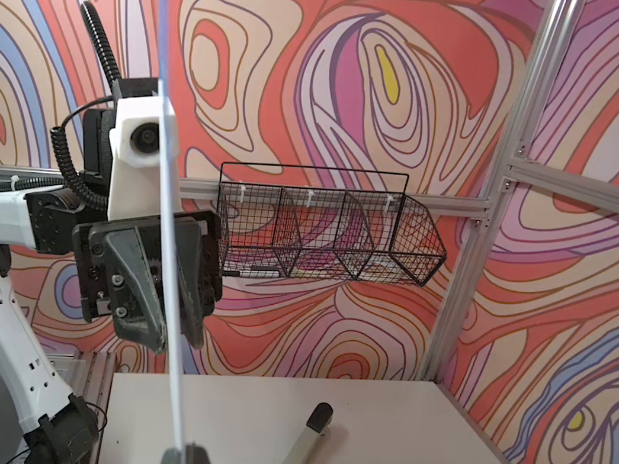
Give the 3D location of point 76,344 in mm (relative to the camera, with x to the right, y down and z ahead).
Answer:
(-495, 227, 747)

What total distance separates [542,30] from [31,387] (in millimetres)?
961

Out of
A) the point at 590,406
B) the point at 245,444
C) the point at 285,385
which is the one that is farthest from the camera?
the point at 285,385

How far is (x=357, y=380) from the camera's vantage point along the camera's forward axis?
93.0cm

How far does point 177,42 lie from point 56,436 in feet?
1.921

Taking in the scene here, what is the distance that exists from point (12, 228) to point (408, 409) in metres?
0.806

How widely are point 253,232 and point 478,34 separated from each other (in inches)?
19.41

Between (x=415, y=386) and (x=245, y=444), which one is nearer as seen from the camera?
(x=245, y=444)

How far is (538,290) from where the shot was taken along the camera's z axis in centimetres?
85.3

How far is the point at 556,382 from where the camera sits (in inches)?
31.92

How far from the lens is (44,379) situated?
0.443m

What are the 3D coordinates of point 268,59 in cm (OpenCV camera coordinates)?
(-7.7, -27.5, 69.6)

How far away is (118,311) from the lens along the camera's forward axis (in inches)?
9.66

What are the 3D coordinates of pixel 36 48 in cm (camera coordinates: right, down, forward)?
(-44.4, -28.6, 56.5)

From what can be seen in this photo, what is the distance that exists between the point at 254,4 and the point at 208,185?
287 mm

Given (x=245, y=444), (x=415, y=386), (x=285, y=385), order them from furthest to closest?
(x=415, y=386) → (x=285, y=385) → (x=245, y=444)

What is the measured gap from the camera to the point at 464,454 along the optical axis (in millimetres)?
819

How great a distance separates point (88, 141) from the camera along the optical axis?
31.1 centimetres

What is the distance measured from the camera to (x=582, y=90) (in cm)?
79.5

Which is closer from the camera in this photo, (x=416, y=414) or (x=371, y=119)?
(x=371, y=119)

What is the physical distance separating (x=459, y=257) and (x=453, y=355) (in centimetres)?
21.4

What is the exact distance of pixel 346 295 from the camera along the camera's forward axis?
3.029 ft

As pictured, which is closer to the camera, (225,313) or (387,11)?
(387,11)
